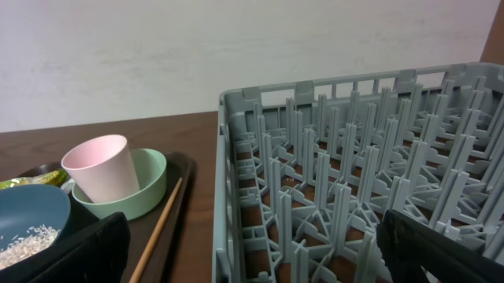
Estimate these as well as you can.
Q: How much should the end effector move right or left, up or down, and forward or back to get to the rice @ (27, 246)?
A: 27 centimetres left / 17 centimetres down / 15 centimetres forward.
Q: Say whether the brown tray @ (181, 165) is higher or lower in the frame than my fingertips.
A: Higher.
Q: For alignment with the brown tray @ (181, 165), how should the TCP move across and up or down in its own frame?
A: 12 centimetres left / 15 centimetres down.
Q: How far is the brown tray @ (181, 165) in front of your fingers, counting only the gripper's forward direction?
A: 30 centimetres.
